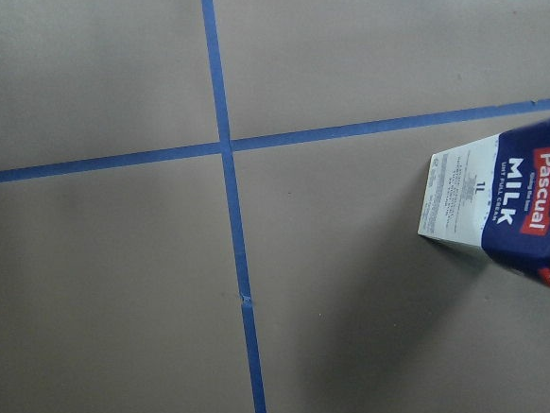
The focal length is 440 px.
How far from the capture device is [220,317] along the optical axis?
0.379m

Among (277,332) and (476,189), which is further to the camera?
(277,332)

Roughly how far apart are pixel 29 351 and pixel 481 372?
39.3 centimetres

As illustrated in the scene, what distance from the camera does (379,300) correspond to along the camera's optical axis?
1.245ft

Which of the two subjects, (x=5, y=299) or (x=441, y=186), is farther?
(x=5, y=299)

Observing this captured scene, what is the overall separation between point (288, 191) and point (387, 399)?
0.655 ft

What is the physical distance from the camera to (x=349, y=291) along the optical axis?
0.379 metres

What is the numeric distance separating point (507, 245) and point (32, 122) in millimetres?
372

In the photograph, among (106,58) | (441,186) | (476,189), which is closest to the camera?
(476,189)

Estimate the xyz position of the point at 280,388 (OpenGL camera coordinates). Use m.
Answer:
(0.004, -0.158, -0.380)

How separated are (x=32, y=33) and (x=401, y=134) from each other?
0.327m

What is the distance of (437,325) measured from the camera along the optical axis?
1.248 feet

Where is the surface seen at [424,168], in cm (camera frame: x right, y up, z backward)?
(12.8, 3.2, -37.9)

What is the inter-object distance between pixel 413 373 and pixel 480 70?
26.6 cm

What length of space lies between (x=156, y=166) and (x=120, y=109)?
0.190 ft

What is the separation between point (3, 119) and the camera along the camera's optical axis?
37.4cm

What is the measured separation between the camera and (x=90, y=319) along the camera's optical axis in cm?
37.7

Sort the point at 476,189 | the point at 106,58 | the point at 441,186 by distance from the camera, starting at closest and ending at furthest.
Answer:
1. the point at 476,189
2. the point at 441,186
3. the point at 106,58

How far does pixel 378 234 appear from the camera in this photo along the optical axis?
379 millimetres

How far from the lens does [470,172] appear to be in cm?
29.8

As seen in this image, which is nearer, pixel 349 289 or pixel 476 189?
pixel 476 189

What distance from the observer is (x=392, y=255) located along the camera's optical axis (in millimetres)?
379

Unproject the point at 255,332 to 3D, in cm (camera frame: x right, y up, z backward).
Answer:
(-1.7, -10.9, -37.9)
